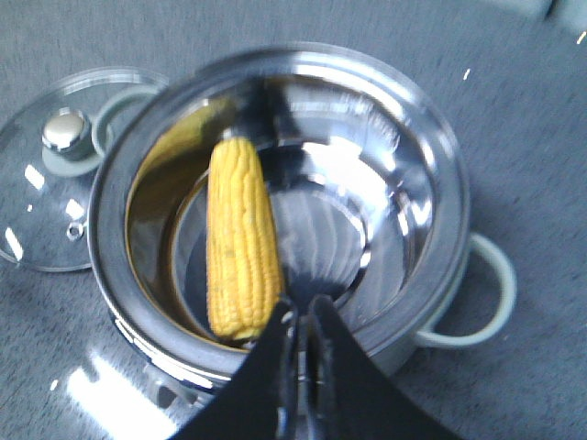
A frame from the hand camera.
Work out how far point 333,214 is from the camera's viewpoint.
about 385 millimeters
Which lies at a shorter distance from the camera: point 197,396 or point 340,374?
point 340,374
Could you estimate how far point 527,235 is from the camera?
about 397 millimeters
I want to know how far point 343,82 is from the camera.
about 328 millimeters
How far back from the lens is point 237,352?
about 247 millimeters
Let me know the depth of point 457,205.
about 268 millimeters
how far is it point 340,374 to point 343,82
about 278 millimeters
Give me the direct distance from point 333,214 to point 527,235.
about 172 millimeters
